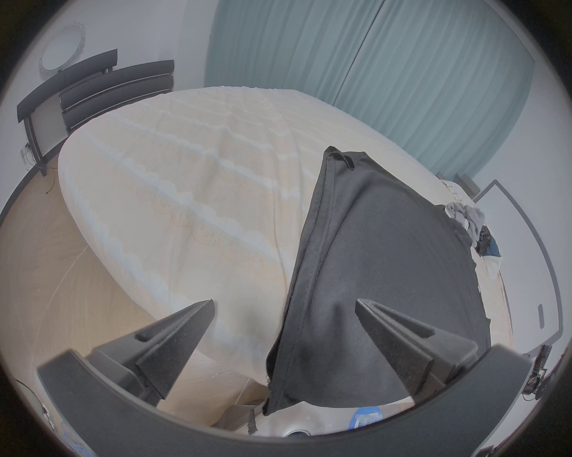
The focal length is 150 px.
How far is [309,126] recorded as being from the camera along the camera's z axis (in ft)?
1.23

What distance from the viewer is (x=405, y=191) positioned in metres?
0.31

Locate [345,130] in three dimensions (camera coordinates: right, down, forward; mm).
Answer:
(225, -372, 498)

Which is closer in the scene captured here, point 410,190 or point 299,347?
point 299,347

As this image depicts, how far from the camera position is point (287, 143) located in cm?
25.3

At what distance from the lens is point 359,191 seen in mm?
228

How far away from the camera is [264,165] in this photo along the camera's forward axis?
201mm

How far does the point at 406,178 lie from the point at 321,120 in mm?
360

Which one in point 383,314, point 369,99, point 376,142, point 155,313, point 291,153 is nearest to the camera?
point 383,314

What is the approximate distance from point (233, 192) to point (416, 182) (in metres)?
0.63

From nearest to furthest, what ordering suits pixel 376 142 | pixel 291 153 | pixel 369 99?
pixel 291 153
pixel 376 142
pixel 369 99

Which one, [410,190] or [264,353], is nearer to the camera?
[264,353]

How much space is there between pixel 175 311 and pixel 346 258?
0.16 m

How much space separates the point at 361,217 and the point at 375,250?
4.8cm

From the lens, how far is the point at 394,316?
0.06 metres

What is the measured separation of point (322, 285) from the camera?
12.9cm

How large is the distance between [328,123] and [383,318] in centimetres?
60.1

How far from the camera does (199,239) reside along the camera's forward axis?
0.391 feet

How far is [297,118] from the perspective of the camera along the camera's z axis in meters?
0.39

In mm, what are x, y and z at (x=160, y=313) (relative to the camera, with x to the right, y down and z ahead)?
(-98, 67, 91)

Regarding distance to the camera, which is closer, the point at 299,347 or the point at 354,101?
the point at 299,347

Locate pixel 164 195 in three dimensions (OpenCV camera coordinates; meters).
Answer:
(-0.121, -0.034, 0.129)

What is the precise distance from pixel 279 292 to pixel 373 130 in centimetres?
115.8
